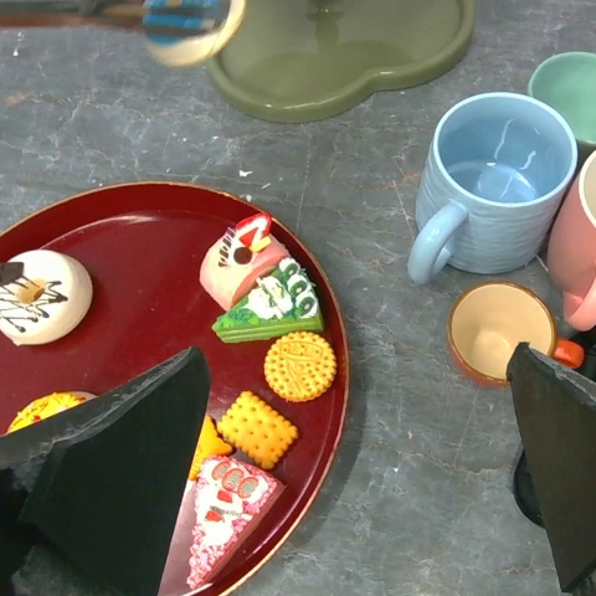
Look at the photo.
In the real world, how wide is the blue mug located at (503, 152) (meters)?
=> roughly 0.088 m
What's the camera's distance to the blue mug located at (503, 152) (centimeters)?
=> 38.7 cm.
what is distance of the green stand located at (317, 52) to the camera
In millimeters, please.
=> That's 473 mm.
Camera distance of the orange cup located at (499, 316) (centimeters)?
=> Estimated at 33.8 cm.
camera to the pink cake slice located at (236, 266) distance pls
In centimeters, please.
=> Somewhere near 34.5 cm.
